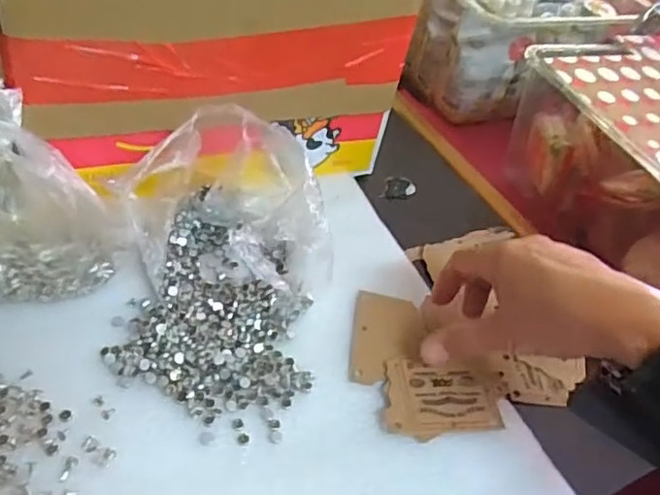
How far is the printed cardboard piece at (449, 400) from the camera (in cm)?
38.5
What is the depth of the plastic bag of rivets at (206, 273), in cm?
38.6
